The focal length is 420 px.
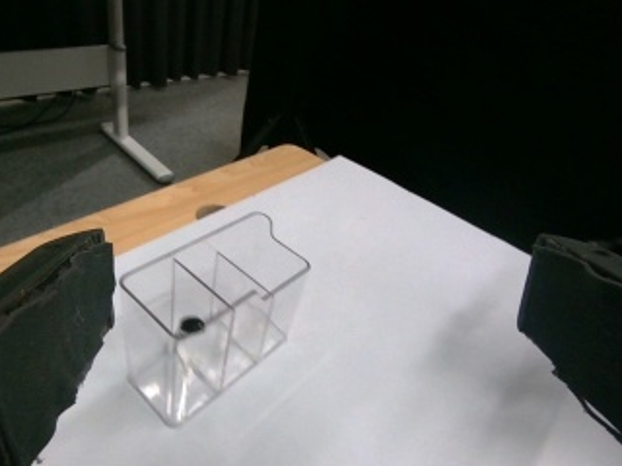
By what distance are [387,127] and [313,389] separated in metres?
0.980

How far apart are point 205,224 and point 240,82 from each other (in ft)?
7.888

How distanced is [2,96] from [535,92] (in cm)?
160.3

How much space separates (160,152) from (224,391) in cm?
166.1

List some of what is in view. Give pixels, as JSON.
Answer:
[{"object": "clear box", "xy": [210, 311]}]

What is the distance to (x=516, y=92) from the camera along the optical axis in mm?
914

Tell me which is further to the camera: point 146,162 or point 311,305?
point 146,162

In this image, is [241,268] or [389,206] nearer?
[241,268]

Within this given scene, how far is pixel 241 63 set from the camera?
2726mm

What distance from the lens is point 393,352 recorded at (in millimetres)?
387

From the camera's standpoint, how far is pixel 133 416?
0.284m

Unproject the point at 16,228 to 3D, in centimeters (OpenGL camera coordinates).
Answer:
(-92.7, 1.5, -124.9)

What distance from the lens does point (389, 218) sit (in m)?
0.567

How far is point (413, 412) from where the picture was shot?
0.343 metres

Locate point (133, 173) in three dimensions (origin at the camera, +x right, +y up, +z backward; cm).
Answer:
(-70.6, 23.5, -161.9)

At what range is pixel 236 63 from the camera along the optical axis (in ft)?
8.741

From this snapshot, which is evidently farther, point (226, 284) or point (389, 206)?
point (389, 206)

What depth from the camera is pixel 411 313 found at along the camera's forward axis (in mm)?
432
